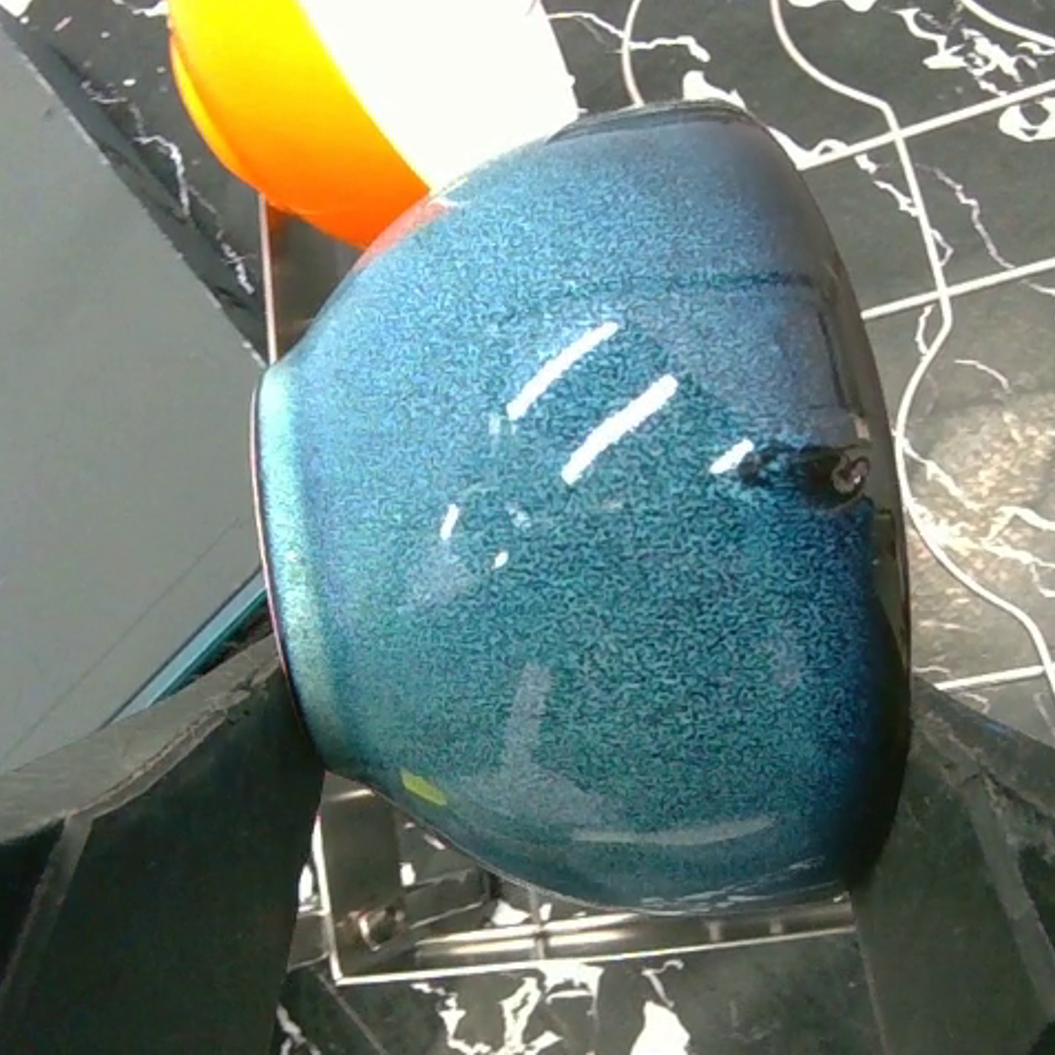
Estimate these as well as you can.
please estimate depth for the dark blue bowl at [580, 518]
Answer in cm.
Roughly 9.4 centimeters.
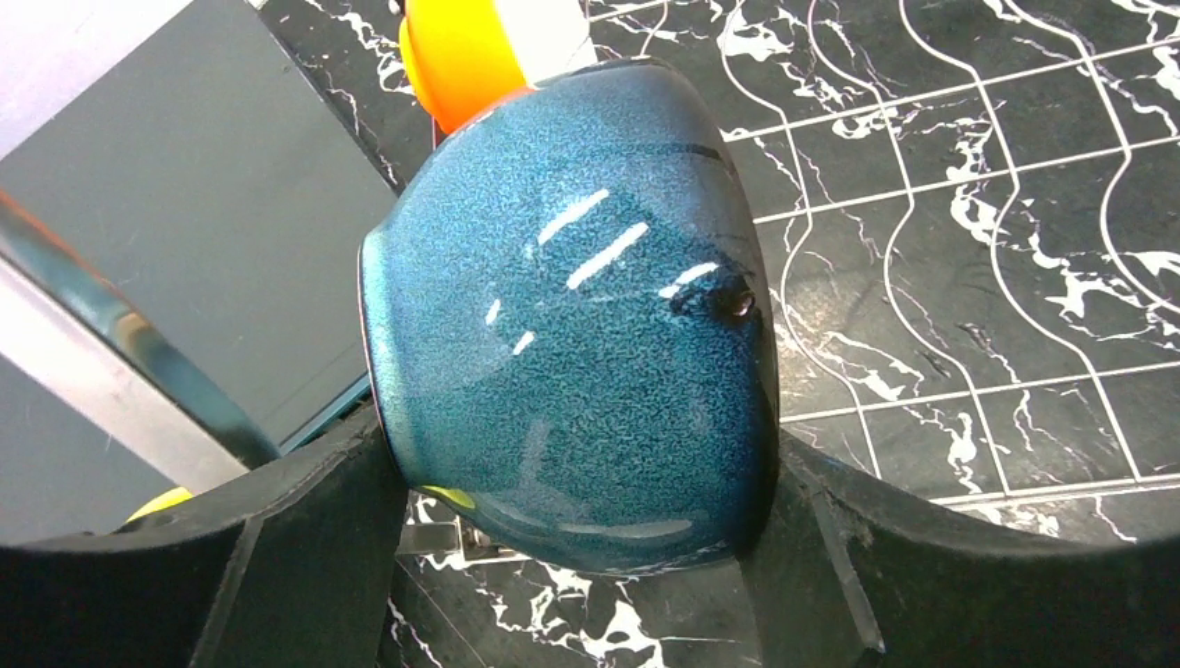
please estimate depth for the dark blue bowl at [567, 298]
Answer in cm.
Roughly 9.3 centimeters.
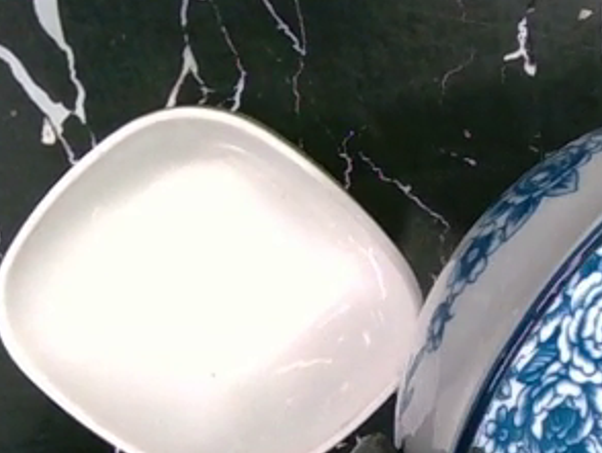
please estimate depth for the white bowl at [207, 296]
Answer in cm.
Roughly 27.5 centimeters.
